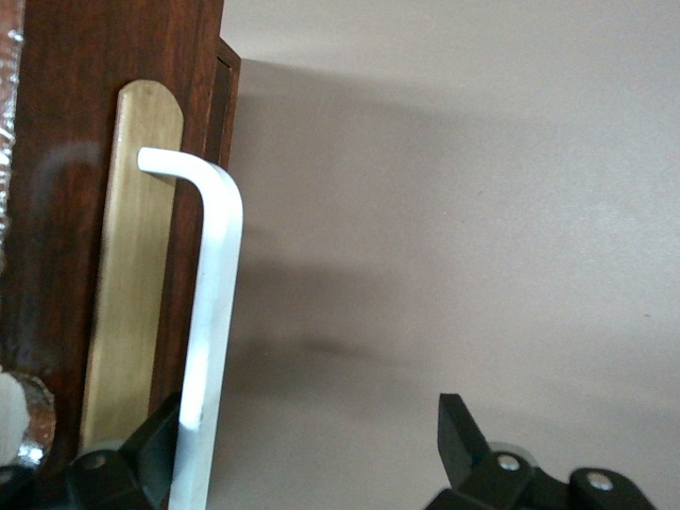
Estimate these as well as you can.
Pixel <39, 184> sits 107 mm from the camera.
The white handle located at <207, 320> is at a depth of 126 mm.
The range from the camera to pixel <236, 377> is 289 mm.
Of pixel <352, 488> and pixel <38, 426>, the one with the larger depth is pixel <352, 488>.
